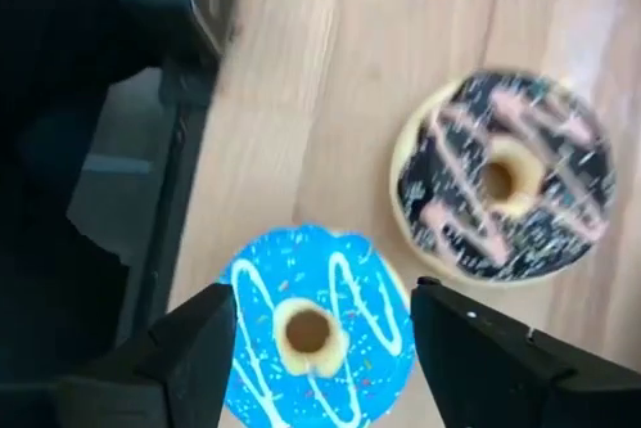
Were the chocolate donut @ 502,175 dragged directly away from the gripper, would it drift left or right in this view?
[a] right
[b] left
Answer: a
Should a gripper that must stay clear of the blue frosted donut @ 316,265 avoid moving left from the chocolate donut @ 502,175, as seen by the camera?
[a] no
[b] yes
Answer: b
